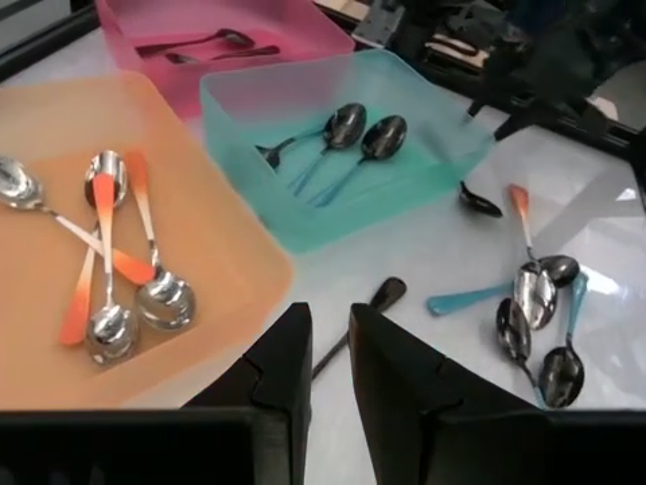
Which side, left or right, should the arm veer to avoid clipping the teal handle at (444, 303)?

left

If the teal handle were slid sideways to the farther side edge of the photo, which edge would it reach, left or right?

left

